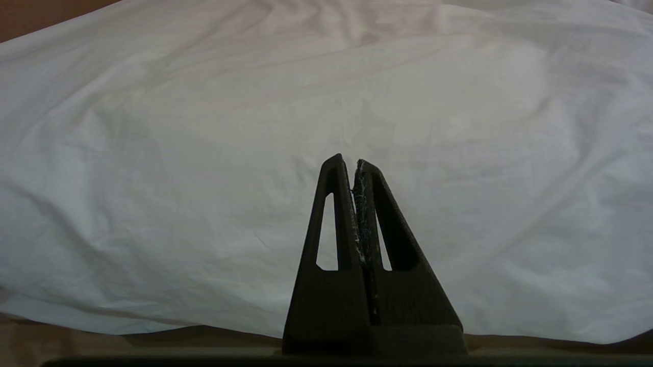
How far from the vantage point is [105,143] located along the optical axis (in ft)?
1.30

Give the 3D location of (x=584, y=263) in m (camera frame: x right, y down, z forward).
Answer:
(0.263, 0.080, 0.336)

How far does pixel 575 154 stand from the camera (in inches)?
13.32

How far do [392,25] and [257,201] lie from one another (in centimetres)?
45.8

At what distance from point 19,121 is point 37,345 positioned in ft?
2.31

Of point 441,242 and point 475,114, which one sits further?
point 475,114

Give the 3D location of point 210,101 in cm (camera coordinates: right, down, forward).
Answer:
(-14.4, -10.4, 40.7)

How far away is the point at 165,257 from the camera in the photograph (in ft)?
1.21

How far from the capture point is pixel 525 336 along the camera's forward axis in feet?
1.26

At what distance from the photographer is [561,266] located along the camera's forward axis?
0.34 metres

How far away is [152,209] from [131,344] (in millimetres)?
635

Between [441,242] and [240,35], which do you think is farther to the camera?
[240,35]

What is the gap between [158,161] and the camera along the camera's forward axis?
14.78 inches

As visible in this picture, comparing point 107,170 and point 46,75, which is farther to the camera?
point 46,75

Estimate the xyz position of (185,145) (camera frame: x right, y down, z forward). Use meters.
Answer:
(-0.162, -0.046, 0.376)

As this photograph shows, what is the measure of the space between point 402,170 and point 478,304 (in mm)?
160

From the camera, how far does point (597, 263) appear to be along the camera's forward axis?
0.33 metres

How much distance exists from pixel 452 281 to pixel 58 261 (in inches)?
17.40

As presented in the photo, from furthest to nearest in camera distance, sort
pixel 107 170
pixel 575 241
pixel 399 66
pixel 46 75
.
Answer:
pixel 46 75
pixel 399 66
pixel 107 170
pixel 575 241

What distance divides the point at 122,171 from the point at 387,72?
0.34 metres

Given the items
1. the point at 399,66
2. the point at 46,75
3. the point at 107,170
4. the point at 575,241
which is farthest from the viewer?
the point at 46,75

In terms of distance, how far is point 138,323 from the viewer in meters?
0.53

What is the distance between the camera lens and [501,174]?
1.132 ft
